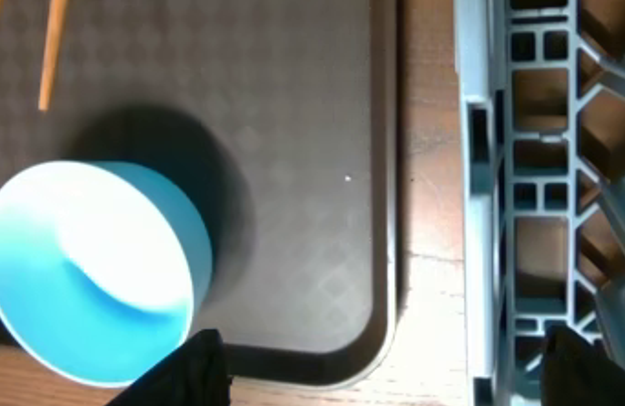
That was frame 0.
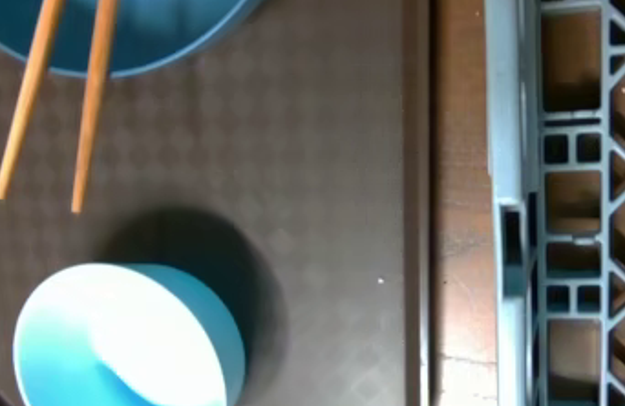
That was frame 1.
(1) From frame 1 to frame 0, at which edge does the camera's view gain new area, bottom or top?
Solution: Bottom
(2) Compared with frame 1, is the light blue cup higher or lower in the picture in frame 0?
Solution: Higher
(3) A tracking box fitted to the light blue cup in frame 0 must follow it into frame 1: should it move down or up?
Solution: Down
